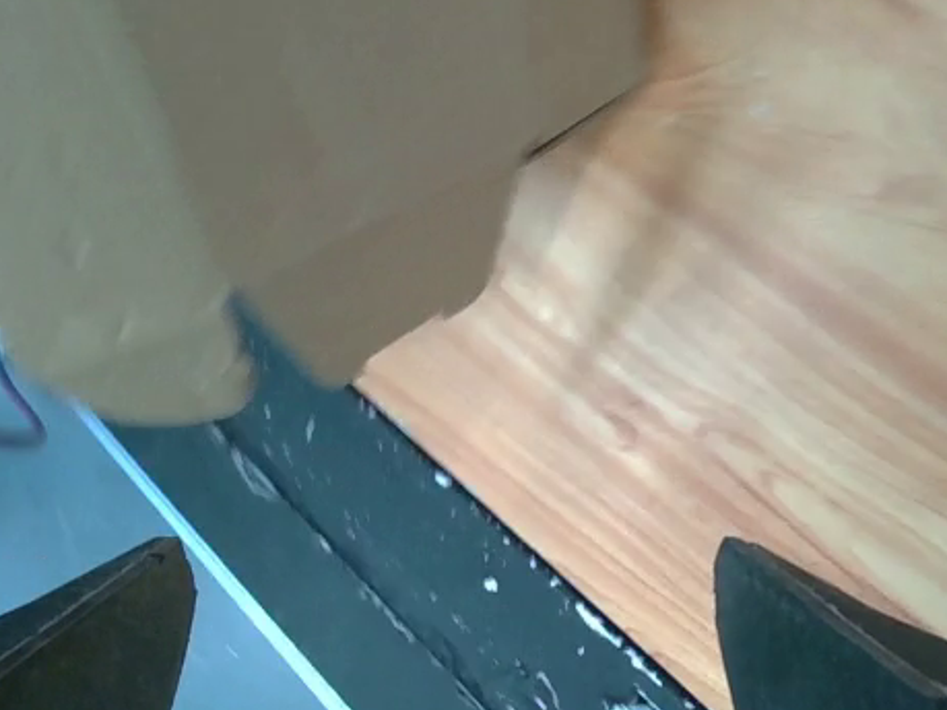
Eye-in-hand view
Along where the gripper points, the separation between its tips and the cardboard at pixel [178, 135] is 79 millimetres.
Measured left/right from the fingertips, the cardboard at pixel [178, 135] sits 49 millimetres to the left.
